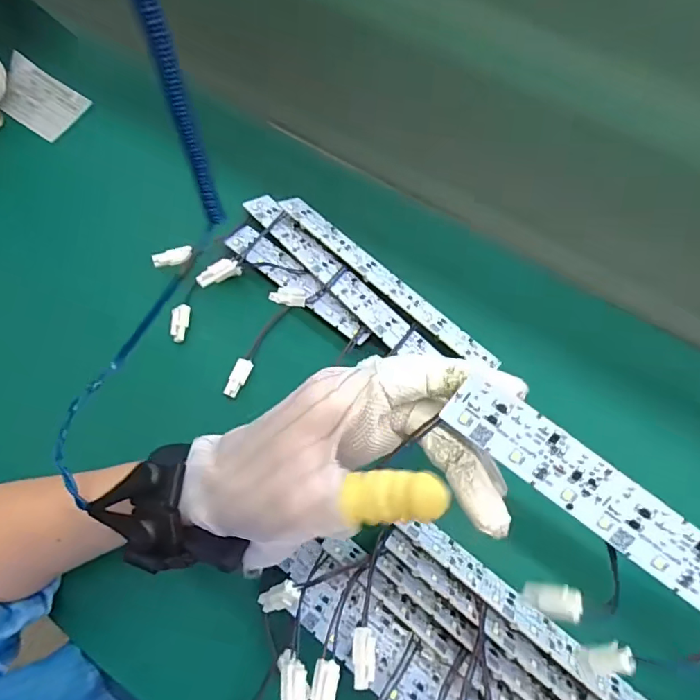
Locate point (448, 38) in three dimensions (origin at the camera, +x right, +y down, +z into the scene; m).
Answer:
(0.099, -0.314, 0.507)

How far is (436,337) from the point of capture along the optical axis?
0.331 meters

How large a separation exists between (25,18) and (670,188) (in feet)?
1.972

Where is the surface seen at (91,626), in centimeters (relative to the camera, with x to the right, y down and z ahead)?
(-15.4, 16.4, 29.9)

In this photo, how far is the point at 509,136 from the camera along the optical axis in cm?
52.9

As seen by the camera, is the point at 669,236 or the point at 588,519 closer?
the point at 588,519

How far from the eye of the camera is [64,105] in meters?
0.451

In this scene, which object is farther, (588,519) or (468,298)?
(468,298)

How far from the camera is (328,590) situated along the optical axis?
0.282 metres

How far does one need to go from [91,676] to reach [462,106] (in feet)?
1.859

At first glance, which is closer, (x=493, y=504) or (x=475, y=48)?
(x=493, y=504)

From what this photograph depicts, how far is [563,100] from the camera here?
51.3 centimetres

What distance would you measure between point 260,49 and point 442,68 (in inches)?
7.50

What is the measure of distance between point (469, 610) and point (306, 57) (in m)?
0.463

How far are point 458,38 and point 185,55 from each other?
0.921 feet

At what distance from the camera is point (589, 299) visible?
35.0cm

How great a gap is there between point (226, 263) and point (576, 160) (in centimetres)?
38.3

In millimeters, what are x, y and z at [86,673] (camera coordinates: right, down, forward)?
(-151, 185, 288)

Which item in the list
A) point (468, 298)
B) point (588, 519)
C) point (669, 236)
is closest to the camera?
point (588, 519)

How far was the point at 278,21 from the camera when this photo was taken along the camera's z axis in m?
0.444

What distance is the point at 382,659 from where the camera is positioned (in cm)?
26.9

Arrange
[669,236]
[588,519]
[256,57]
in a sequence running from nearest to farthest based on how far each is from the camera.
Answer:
1. [588,519]
2. [256,57]
3. [669,236]

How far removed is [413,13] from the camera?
497 millimetres
